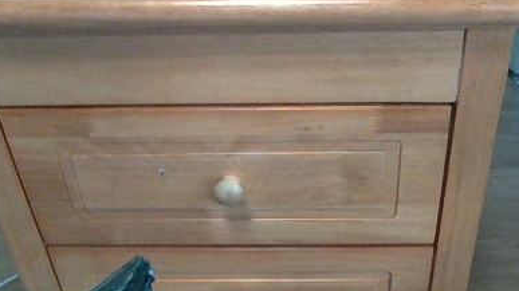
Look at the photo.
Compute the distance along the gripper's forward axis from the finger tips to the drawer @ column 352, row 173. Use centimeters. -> About 32.1 cm, forward only.
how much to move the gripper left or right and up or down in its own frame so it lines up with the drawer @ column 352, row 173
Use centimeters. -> Shift 2.3 cm to the right and 18.4 cm down.
